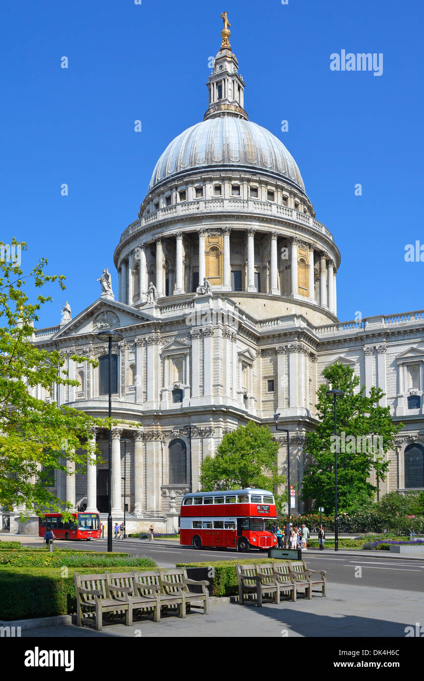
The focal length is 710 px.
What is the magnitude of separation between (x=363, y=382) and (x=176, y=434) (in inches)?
765

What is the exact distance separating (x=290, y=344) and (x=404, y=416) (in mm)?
12514

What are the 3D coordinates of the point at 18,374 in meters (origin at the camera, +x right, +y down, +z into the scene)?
(-6.35, 1.12, 23.31)

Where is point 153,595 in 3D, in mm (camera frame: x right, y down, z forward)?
(-1248, 5423, 15148)

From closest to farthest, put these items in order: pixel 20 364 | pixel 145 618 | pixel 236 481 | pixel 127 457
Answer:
pixel 145 618, pixel 20 364, pixel 236 481, pixel 127 457

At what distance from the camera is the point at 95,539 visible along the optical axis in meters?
53.7

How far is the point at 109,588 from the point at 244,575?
399 cm

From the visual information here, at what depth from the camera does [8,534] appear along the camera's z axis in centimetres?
6034

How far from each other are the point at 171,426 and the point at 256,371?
1125 cm

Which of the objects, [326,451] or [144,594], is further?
[326,451]

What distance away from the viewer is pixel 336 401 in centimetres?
5150

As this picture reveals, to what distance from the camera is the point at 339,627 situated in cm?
1378

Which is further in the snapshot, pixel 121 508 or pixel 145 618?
pixel 121 508

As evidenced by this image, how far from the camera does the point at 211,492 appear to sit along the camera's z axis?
4428cm

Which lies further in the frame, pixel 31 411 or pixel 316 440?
pixel 316 440

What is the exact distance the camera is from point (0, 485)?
21.2 meters

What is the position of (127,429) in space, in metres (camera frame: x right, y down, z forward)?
(-7.62, 8.06, 64.06)

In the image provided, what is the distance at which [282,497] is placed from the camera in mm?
55781

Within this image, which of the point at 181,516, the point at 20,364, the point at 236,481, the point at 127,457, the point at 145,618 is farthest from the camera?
the point at 127,457

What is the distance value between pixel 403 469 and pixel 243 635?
54.8 metres

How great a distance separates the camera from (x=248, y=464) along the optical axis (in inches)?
2105

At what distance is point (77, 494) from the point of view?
6525 centimetres

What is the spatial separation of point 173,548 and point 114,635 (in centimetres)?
3117
